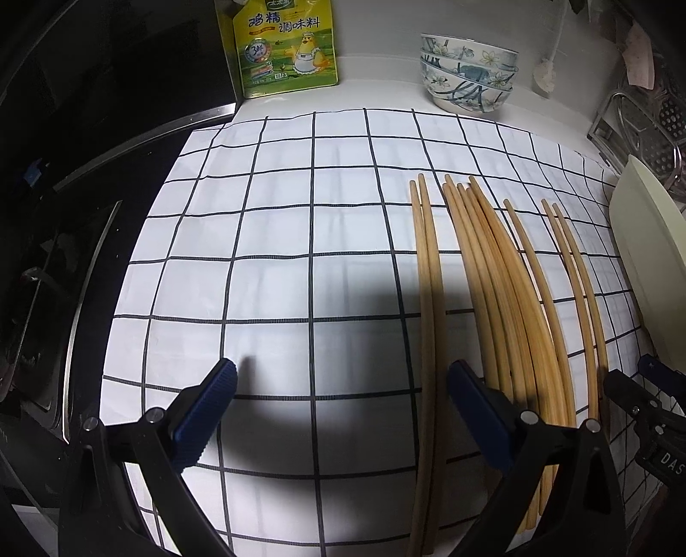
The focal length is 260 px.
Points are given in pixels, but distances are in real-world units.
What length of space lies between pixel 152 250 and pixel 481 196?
0.787 feet

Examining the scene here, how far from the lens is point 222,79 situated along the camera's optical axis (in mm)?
212

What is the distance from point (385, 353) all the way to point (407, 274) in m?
0.047

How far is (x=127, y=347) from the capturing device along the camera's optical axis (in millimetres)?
114

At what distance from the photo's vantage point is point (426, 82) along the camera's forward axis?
225mm

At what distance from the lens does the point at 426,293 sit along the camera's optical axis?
0.138 m

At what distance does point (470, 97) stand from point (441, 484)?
330mm

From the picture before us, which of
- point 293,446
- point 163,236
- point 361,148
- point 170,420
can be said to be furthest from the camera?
point 361,148

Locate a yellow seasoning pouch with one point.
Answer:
[285,47]

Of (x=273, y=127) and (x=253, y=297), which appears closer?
(x=253, y=297)

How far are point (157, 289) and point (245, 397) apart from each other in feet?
0.284

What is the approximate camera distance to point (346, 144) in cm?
19.3

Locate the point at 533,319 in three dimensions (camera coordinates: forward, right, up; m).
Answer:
(0.126, 0.114, -0.019)

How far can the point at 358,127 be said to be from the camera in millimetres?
199

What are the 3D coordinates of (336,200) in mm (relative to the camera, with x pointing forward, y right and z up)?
(168, -4, 58)

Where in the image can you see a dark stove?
[64,214]

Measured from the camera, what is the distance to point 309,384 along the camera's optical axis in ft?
0.385

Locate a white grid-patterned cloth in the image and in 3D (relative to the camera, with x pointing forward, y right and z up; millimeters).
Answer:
(279, 223), at (159, -40, 40)

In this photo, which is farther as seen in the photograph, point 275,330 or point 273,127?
point 273,127

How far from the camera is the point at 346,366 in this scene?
4.79 inches
